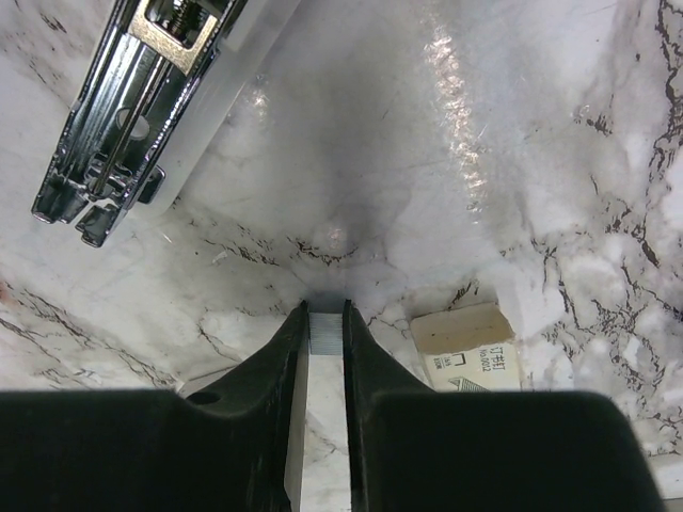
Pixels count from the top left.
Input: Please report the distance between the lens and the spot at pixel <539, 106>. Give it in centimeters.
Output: Relative to the camera, the spot at pixel <539, 106> sits at a depth of 10.2 centimeters.
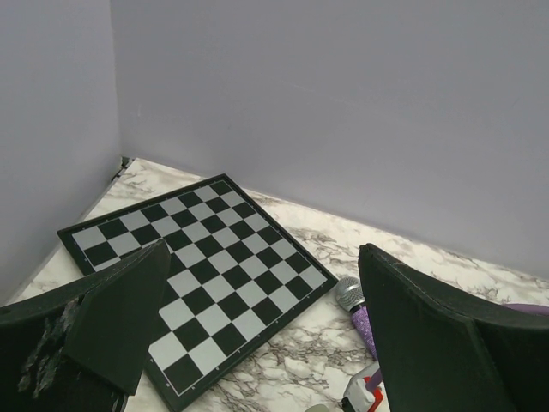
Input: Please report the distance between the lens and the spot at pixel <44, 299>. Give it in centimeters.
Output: Relative to the camera, the spot at pixel <44, 299> sits at a depth of 8.5 centimeters.
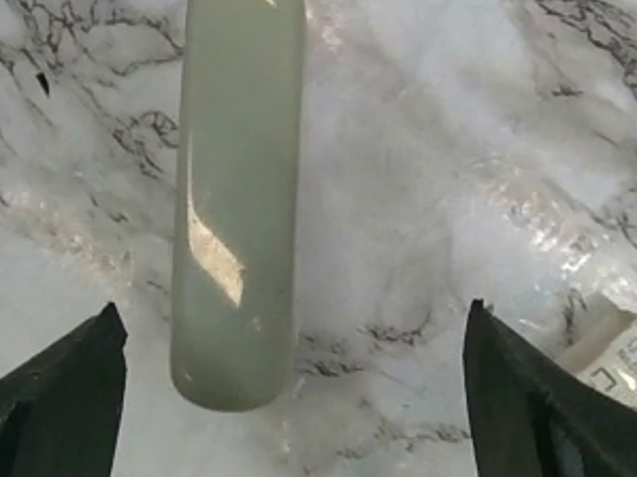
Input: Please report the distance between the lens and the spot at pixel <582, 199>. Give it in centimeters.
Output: Relative to the camera, the spot at pixel <582, 199> sits at a depth of 23.8 centimeters.
